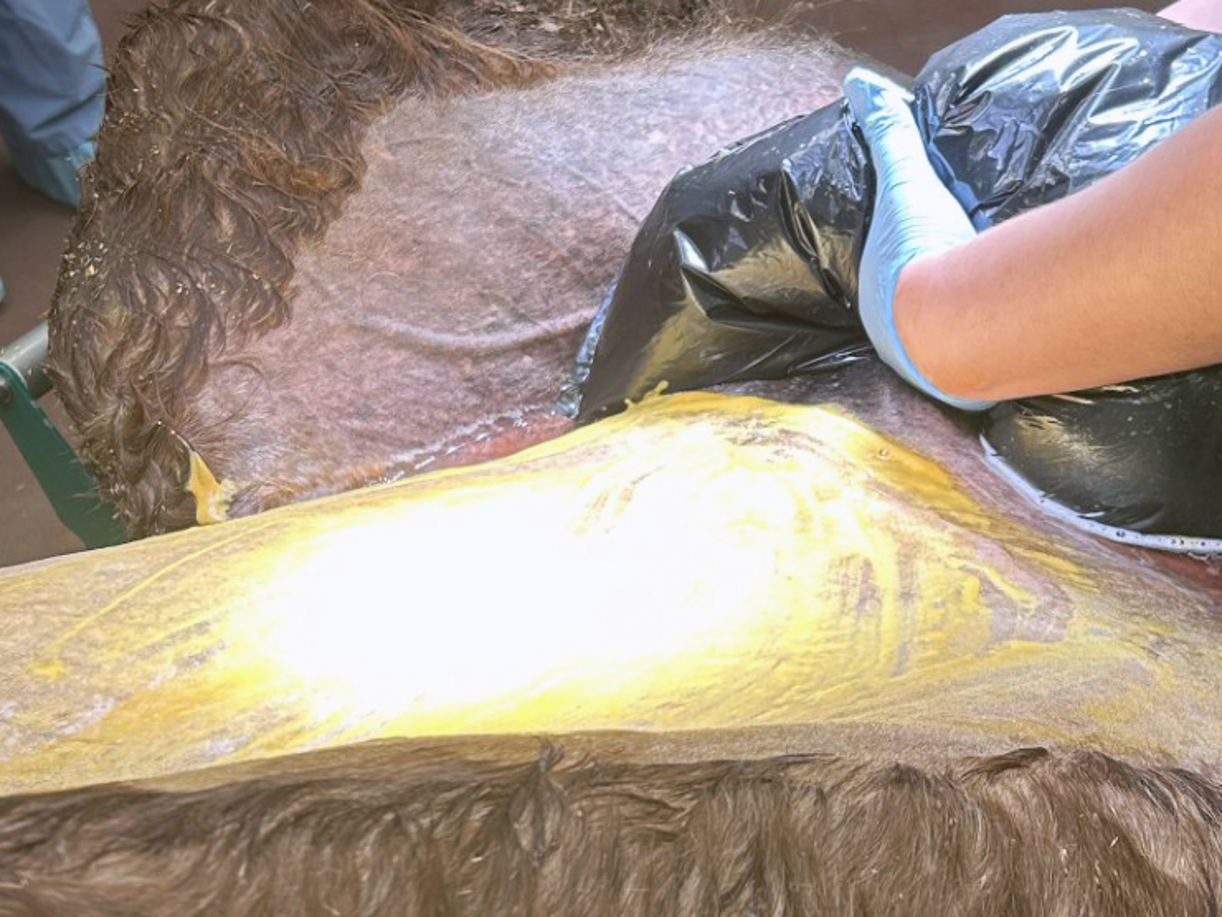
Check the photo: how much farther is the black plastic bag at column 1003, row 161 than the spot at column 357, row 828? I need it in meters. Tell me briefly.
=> 0.43 m farther.
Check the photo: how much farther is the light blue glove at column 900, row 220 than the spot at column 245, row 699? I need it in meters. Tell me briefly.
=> 0.24 m farther.
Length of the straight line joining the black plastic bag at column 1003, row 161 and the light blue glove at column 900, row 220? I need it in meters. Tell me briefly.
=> Estimated: 0.07 m.
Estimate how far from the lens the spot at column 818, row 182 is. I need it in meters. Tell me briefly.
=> Roughly 1.69 m from the viewpoint.
